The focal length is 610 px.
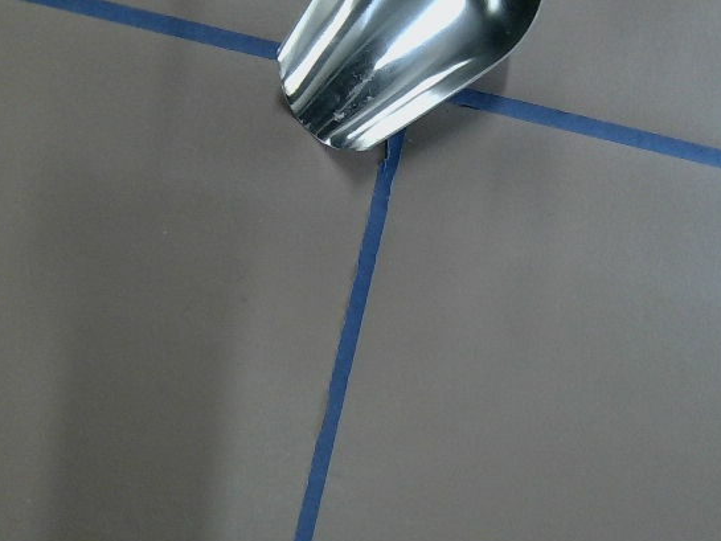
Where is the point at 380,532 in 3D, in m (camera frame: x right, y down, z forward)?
(0.012, 0.153, 0.359)

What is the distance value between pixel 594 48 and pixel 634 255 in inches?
4.76

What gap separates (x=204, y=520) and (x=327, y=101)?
246 millimetres

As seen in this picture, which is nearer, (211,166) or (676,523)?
(211,166)

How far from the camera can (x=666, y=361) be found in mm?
363

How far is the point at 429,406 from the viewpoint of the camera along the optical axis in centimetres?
35.6

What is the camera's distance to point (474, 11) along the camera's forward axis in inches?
12.16

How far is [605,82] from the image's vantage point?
0.35 m

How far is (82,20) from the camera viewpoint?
1.075 ft

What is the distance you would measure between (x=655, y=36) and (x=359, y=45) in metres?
0.17

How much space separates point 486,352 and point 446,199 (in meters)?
0.09

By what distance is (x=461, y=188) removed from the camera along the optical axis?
13.68 inches

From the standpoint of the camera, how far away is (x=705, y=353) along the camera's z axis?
364 mm

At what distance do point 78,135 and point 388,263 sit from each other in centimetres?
18.4

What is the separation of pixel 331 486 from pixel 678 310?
0.23 metres

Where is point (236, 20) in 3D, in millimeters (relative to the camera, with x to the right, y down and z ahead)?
(-68, -137, 333)

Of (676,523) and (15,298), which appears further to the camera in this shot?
(676,523)

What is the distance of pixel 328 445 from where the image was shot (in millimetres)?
354

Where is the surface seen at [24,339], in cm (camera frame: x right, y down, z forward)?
(-18.7, 3.8, 33.9)

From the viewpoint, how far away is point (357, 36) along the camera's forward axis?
1.029 feet

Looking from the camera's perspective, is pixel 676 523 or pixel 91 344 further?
pixel 676 523
